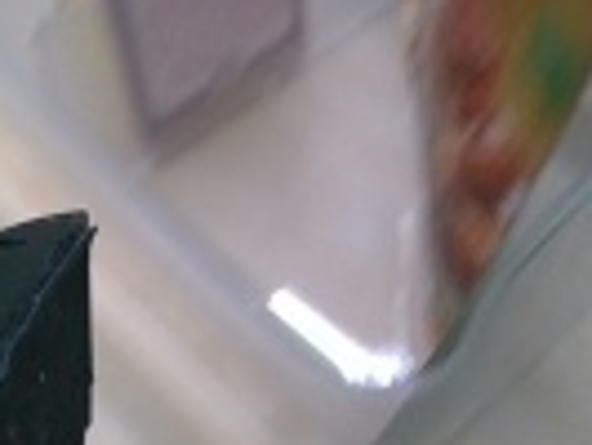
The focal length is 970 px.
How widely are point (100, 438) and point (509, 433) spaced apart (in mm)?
91

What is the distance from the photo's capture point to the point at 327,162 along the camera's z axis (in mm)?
262

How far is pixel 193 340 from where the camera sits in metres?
0.231

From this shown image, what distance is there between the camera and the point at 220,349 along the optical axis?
229mm

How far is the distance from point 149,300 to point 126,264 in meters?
0.013

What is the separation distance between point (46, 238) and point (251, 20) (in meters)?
0.173

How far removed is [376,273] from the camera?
0.240 meters

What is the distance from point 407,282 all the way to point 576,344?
4.2 cm

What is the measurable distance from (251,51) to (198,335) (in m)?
0.080

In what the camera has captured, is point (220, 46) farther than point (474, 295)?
Yes

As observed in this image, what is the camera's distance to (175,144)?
26.2cm

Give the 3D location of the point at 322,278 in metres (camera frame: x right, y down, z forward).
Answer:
(0.006, 0.014, 0.241)

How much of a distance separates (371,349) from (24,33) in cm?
15.0

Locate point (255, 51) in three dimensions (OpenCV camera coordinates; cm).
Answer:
(-1.1, -4.7, 26.3)

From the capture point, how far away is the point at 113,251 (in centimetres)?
24.7

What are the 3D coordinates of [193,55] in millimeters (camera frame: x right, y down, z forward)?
(-26, -42, 245)

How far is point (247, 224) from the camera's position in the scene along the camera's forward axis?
0.251 metres

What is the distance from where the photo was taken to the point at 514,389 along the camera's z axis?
22.2 centimetres

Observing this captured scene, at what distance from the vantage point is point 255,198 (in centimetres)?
25.6
